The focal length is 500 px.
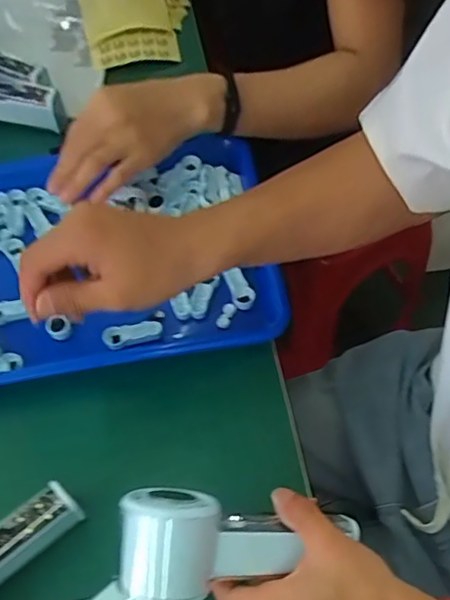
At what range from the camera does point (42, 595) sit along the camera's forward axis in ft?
1.08

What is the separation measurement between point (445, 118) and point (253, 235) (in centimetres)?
13.4

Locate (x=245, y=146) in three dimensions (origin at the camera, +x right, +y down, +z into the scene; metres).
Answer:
(0.023, -0.134, 0.555)

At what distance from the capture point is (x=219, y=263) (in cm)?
35.7

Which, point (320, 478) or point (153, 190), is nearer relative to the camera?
point (320, 478)

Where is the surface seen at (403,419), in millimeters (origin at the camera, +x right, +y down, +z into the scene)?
(174, 121, 463)

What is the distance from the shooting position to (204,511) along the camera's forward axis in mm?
260

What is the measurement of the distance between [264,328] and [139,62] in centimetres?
39.3

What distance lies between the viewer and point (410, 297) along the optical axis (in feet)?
4.26

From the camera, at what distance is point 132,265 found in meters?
0.32

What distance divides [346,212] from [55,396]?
28.5cm

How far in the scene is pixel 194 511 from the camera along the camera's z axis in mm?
257

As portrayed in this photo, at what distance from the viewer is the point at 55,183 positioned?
1.642ft

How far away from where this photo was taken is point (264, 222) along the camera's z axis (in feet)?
1.19

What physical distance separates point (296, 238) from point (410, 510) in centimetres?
25.5

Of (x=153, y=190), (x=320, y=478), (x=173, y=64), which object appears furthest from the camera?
(x=173, y=64)

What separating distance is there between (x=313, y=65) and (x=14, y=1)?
1.341ft

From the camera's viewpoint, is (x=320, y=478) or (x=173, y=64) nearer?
(x=320, y=478)

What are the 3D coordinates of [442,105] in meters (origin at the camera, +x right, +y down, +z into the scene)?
(0.131, -0.106, 0.339)

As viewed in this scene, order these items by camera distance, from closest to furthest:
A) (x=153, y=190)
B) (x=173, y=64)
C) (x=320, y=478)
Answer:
1. (x=320, y=478)
2. (x=153, y=190)
3. (x=173, y=64)

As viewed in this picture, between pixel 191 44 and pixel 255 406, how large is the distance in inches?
18.66

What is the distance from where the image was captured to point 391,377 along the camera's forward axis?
0.51m
